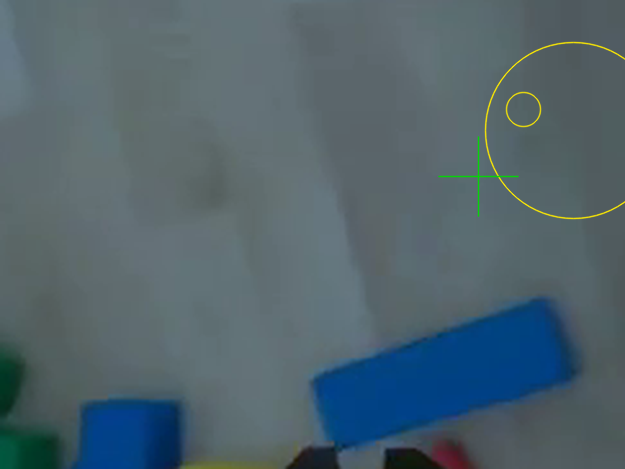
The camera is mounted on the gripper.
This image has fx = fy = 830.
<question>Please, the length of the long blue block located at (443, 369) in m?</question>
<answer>0.09 meters.</answer>
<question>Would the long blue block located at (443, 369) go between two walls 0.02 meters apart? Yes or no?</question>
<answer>No.</answer>
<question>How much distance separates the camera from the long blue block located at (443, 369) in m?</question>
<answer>0.30 meters.</answer>
